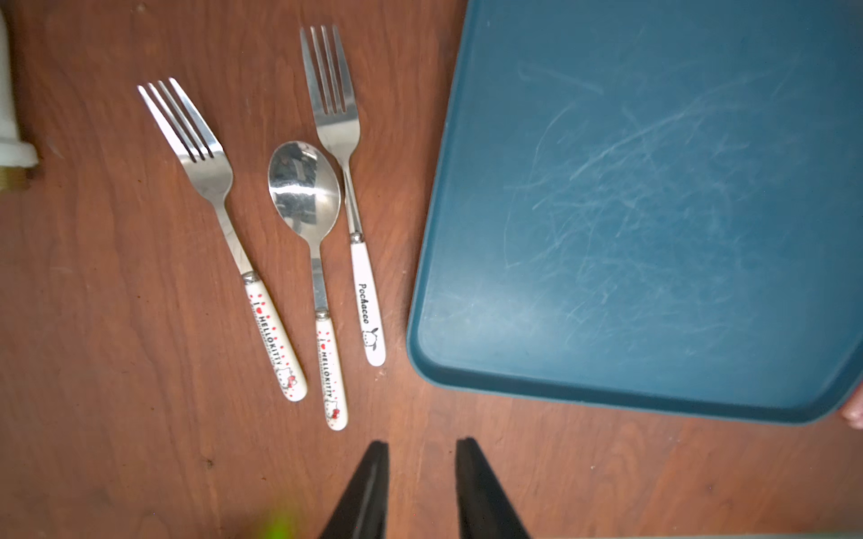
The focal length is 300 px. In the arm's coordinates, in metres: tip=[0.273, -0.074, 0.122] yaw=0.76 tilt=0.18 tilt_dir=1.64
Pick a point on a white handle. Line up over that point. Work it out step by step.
White handle: pixel (364, 281)
Where the gripper would land: (409, 303)
Offset right in the picture ≈ -0.027 m
Offset up in the picture ≈ 0.012 m
Picture right, in the arm's axes = (cos(yaw), sin(yaw)) = (cos(0.76), sin(0.76)) = (0.725, 0.689)
Picture up, in the arm's axes = (-sin(yaw), cos(yaw)) = (-0.689, 0.725)
Move = offset right × picture right + offset up × picture up = -0.027 × (0.725, 0.689) + 0.012 × (-0.689, 0.725) = (-0.028, -0.010) m
Target = tip + move = (0.273, -0.074) + (-0.028, -0.010) = (0.245, -0.084) m
Length of the move = √((-0.028)² + (-0.010)²) = 0.030 m
Lined up already (within 0.02 m)? 0.030 ≥ 0.02, so no
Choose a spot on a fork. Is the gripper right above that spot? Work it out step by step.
Fork: pixel (196, 147)
Where the gripper would land: (409, 303)
Offset right in the picture ≈ -0.109 m
Offset up in the picture ≈ 0.086 m
Picture right, in the arm's axes = (cos(yaw), sin(yaw)) = (cos(0.76), sin(0.76)) = (0.725, 0.689)
Picture up, in the arm's axes = (-sin(yaw), cos(yaw)) = (-0.689, 0.725)
Move = offset right × picture right + offset up × picture up = -0.109 × (0.725, 0.689) + 0.086 × (-0.689, 0.725) = (-0.138, -0.013) m
Target = tip + move = (0.273, -0.074) + (-0.138, -0.013) = (0.135, -0.087) m
Length of the move = √((-0.138)² + (-0.013)²) = 0.139 m
Lined up (within 0.02 m)? 0.139 ≥ 0.02, so no
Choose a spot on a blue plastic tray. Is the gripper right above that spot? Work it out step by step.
Blue plastic tray: pixel (642, 259)
Where the gripper would land: (409, 303)
Offset right in the picture ≈ 0.157 m
Offset up in the picture ≈ 0.020 m
Picture right, in the arm's axes = (cos(yaw), sin(yaw)) = (cos(0.76), sin(0.76)) = (0.725, 0.689)
Picture up, in the arm's axes = (-sin(yaw), cos(yaw)) = (-0.689, 0.725)
Move = offset right × picture right + offset up × picture up = 0.157 × (0.725, 0.689) + 0.020 × (-0.689, 0.725) = (0.100, 0.123) m
Target = tip + move = (0.273, -0.074) + (0.100, 0.123) = (0.373, 0.049) m
Length of the move = √(0.100² + 0.123²) = 0.159 m
Lined up (within 0.02 m)? 0.159 ≥ 0.02, so no
